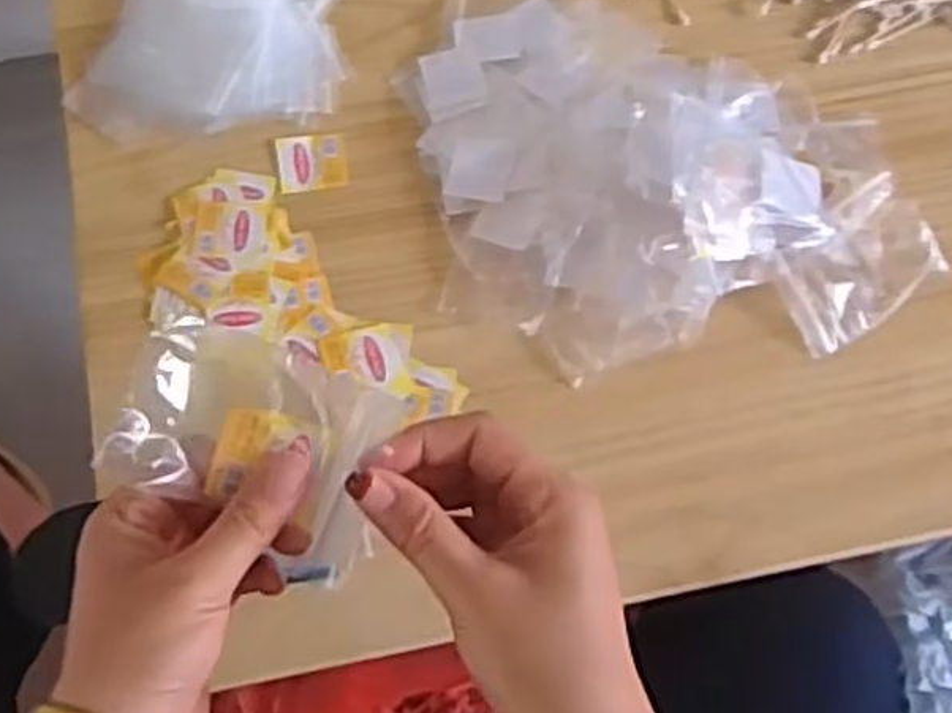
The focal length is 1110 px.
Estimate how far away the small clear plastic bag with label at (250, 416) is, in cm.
40.8
